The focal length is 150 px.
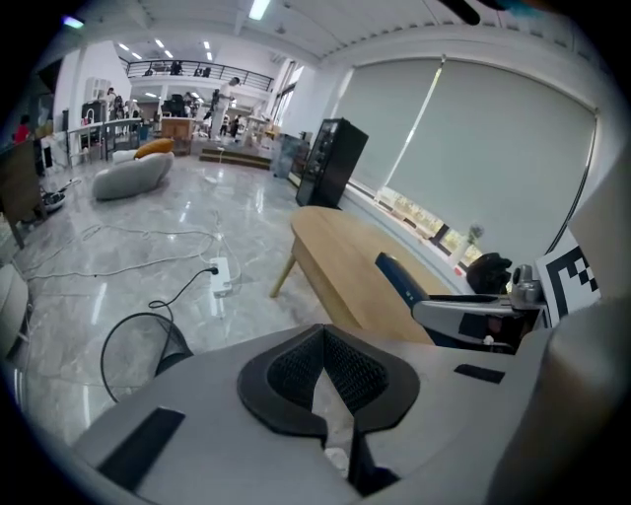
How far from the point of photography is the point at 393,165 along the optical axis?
4.892ft

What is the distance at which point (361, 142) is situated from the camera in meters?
1.320

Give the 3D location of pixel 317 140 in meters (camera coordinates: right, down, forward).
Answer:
(-0.025, -1.213, 1.414)

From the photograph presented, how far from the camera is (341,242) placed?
16.72 inches

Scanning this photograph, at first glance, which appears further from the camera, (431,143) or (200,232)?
(431,143)

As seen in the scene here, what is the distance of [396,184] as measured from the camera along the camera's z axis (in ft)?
4.916

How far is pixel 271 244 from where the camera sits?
102.1 centimetres

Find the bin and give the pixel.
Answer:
[149, 341]

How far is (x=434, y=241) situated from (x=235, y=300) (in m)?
1.676

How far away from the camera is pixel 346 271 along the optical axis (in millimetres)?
320

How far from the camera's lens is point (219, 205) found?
115.1cm

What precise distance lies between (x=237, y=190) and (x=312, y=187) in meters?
0.870

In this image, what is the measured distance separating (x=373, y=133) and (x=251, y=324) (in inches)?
94.19

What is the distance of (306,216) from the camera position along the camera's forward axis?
0.475 meters

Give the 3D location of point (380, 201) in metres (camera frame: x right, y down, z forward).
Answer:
(0.736, -0.608, 1.712)

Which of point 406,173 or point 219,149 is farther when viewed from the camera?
point 219,149

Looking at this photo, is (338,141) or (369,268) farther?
(338,141)

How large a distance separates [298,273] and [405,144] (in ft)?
5.850
